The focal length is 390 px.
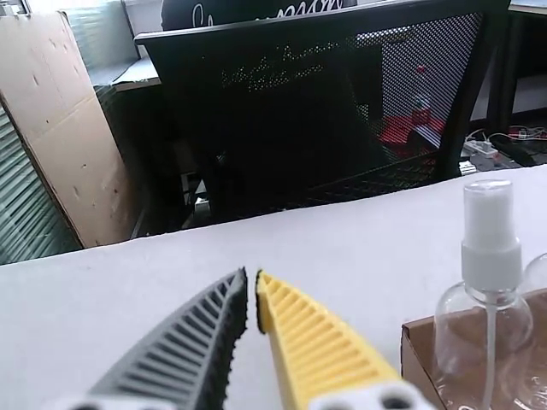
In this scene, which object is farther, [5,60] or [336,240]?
[5,60]

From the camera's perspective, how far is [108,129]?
1.138m

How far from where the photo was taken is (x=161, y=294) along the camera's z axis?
349 mm

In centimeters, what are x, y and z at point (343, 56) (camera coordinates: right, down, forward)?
(8.7, -18.7, 48.3)

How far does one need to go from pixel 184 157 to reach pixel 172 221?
10.98 inches

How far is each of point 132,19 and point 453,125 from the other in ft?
4.494

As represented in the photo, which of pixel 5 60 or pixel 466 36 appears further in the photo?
pixel 5 60

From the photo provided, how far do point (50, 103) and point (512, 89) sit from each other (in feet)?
5.575

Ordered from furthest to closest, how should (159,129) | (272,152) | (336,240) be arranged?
1. (159,129)
2. (272,152)
3. (336,240)

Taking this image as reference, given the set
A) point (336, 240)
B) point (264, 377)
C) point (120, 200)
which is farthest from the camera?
point (120, 200)

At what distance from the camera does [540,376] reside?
232 millimetres

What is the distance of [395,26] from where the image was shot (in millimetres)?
460

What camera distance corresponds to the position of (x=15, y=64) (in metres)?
0.778

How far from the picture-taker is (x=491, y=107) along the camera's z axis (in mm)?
1724

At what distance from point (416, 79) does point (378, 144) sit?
11.0cm

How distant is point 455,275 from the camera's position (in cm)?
32.6

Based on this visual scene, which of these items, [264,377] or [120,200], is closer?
[264,377]

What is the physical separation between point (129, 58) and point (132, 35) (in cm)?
11.2

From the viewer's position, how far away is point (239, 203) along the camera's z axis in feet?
2.108

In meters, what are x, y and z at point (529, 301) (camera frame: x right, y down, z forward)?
(0.128, 0.048, 0.193)

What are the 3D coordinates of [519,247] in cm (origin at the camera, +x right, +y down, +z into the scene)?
(9.8, 1.6, 15.5)

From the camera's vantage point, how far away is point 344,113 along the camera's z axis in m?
0.548

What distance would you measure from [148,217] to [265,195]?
0.780 m
